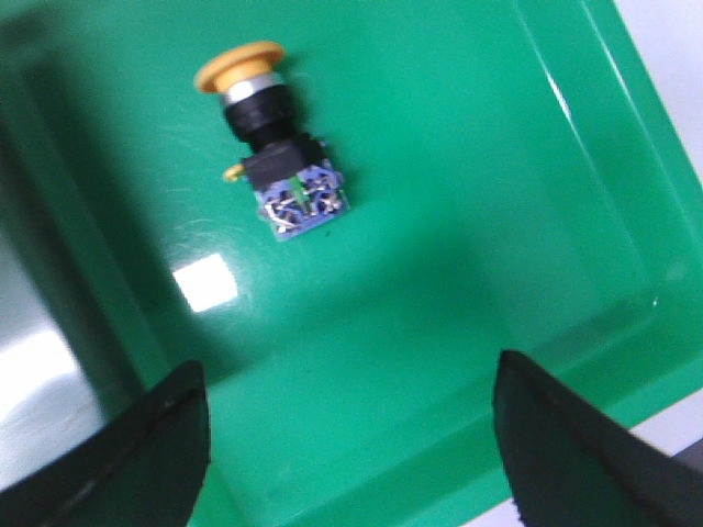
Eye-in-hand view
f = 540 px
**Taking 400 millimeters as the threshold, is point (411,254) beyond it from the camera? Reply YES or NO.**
NO

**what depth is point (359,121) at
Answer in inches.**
Estimated at 9.9 inches.

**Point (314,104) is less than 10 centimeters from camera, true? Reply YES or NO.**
NO

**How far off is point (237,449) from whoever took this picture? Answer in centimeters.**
24.4 centimeters, roughly.

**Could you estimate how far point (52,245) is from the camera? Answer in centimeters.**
Looks like 18.6 centimeters.

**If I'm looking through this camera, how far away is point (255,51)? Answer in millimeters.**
About 213 millimeters.

